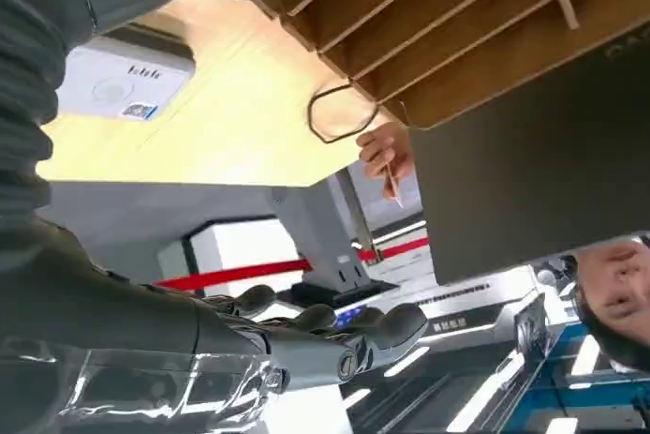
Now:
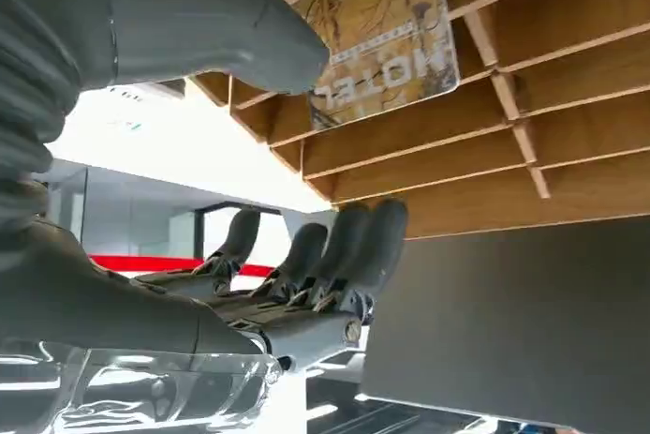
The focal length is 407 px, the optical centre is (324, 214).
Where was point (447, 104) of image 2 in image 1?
out of view
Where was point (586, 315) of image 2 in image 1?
[625, 140]
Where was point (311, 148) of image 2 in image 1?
[352, 50]
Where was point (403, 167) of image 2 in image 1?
[438, 43]
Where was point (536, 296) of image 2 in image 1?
[575, 142]
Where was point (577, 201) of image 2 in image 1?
[602, 22]
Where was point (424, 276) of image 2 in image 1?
[465, 165]
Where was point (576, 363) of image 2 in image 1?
[630, 182]
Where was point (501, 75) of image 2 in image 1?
out of view
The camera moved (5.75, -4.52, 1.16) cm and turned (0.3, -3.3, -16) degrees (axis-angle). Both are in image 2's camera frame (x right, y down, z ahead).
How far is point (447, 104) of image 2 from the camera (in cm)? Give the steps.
Same point in image 1: out of view, so can't triangulate
Estimated depth: about 16.5 cm
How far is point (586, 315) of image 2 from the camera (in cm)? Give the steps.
Same point in image 1: (625, 140)
Lens distortion: small
Without the rotation = (625, 140) rotated by (-0.3, 3.3, 16) degrees = (672, 232)
Shift in x = 672 - 586 = 86 px
Pixels from centre = 672 - 324 = 348 px
Depth = (focal length * move right - pixels from centre * move ahead) / shift = (407 * 5.75 - 348 * 1.16) / 86 = (2340.25 - 403.68) / 86 = 1936.57 / 86 = 22.5 cm
